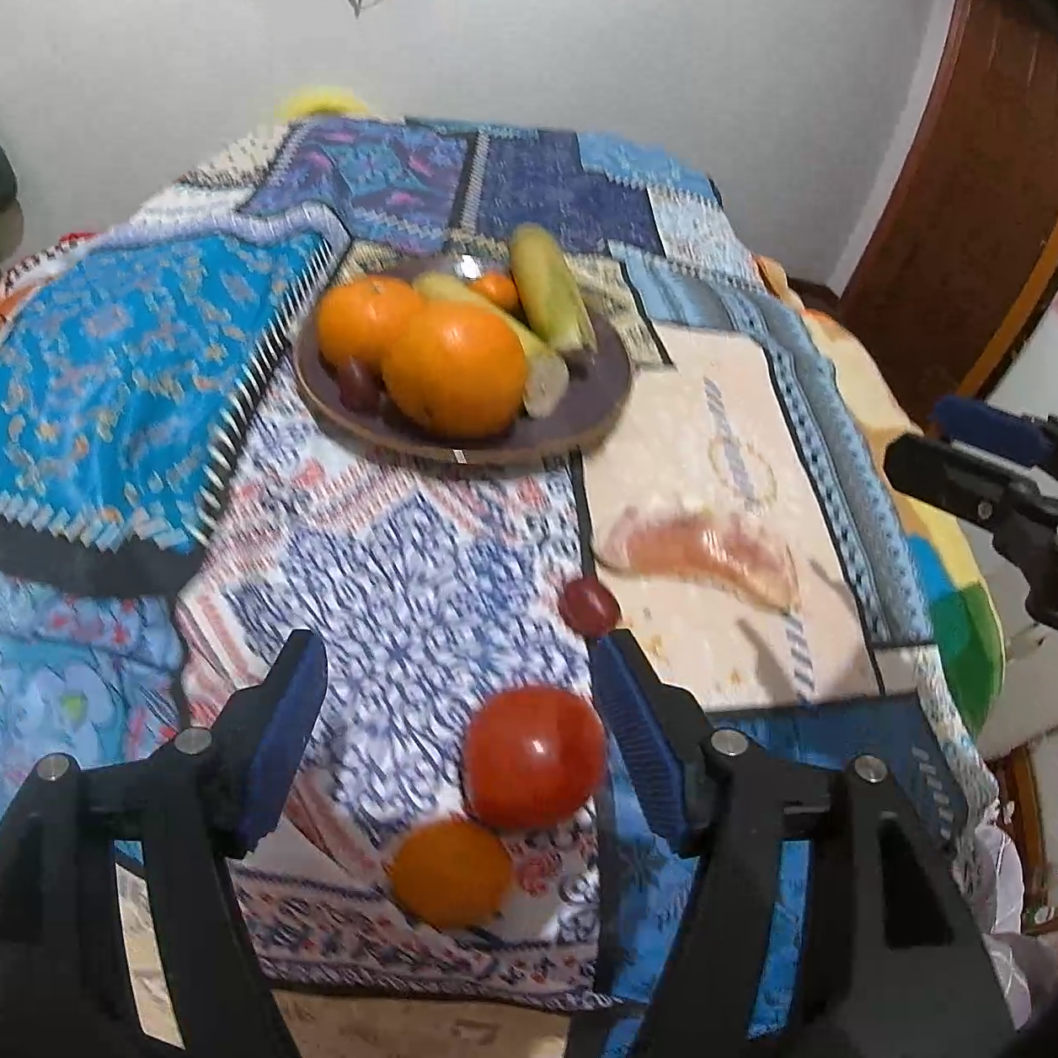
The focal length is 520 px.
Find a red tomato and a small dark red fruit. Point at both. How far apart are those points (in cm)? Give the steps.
Red tomato: at (535, 751), depth ≈ 13.6 cm
Small dark red fruit: at (590, 611), depth ≈ 19.4 cm
Difference in the image plane ≈ 4.1 cm
Depth difference = 19.4 - 13.6 = 5.8 cm
Straight-line distance = sqrt(difference in the image plane^2 + depth difference^2) = sqrt(4.1^2 + 5.8^2) = 7.1 cm
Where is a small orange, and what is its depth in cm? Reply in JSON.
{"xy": [361, 318], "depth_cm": 24.3}
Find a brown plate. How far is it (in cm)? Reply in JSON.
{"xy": [586, 413], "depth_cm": 26.6}
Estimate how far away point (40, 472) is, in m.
0.20
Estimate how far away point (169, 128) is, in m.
0.87
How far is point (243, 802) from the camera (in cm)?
6.2
